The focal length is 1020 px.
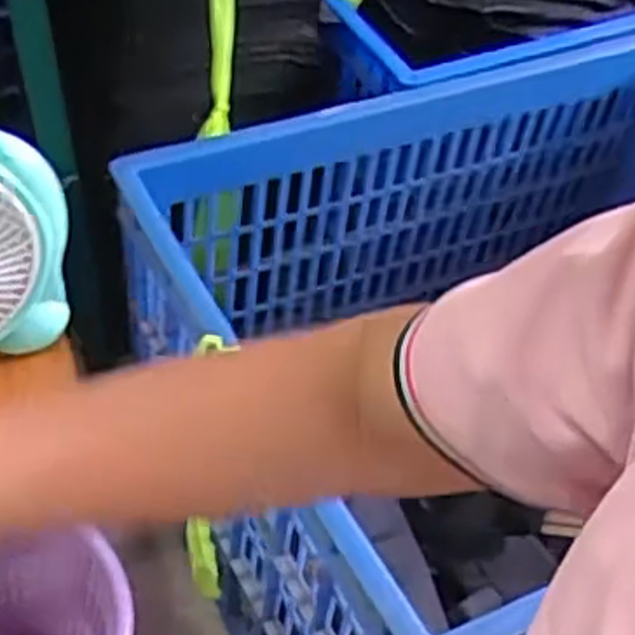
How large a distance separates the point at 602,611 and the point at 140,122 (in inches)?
38.39

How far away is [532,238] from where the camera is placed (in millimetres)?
1418

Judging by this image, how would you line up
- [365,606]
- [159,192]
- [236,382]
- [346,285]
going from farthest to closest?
[346,285] > [159,192] > [365,606] > [236,382]

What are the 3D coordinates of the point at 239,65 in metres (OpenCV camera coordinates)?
(-0.092, -0.292, 1.201)

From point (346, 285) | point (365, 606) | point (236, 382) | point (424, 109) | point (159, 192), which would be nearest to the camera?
point (236, 382)

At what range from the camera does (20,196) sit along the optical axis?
0.844 metres

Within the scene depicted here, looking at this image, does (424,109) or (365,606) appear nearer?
(365,606)

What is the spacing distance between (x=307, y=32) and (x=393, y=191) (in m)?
0.214

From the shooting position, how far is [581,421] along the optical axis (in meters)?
0.324

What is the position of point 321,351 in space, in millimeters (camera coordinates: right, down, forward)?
(1, 14, 417)

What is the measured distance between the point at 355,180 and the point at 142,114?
10.16 inches

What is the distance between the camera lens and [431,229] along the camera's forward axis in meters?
1.345

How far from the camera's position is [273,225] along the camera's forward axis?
119.4 centimetres

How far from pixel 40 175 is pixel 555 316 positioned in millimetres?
616

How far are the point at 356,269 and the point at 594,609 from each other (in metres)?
1.052

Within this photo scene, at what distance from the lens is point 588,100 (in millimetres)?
1315

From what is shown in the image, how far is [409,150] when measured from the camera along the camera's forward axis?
47.95 inches

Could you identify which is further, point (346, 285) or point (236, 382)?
point (346, 285)

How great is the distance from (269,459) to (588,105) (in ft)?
3.382

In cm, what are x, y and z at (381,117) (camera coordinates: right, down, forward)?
(7.0, -22.3, 116.6)

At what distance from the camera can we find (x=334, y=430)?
1.359 feet

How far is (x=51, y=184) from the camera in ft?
2.817
